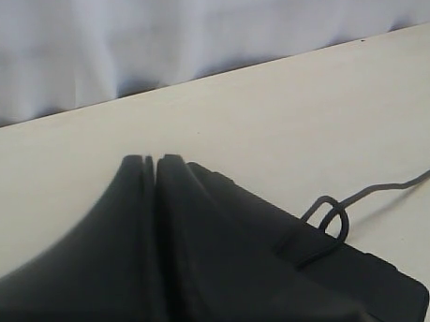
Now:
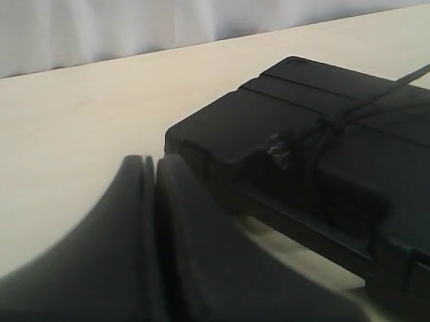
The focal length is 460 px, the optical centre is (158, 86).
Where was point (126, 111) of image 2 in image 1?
[24, 215]
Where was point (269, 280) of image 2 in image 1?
on the gripper
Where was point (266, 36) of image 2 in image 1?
[167, 94]
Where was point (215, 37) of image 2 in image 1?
[117, 94]
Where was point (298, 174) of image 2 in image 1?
out of view
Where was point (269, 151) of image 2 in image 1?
out of view
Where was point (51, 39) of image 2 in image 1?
out of view
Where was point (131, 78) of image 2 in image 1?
[29, 158]
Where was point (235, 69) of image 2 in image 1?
[137, 147]
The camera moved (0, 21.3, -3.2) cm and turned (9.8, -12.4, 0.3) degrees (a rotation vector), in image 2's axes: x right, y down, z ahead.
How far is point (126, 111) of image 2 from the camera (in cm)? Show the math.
In image 1: (24, 215)
Lens distortion: small
Corrected for the turn = (24, 215) rotated by (-9.8, 12.4, -0.3) degrees = (123, 299)
Parallax in y = 299 - 111 = 188 px
Pixels from centre = 299 - 86 = 213 px
Depth = (focal length * move down - pixels from centre * move ahead) / parallax = (460 * 21.3 - 213 * (-3.2)) / 188 = (9798 - (-681.6)) / 188 = 10479.6 / 188 = 55.7 cm
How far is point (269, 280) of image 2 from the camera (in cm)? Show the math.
In image 1: it moves with the camera, so can't triangulate
Depth: about 6.5 cm
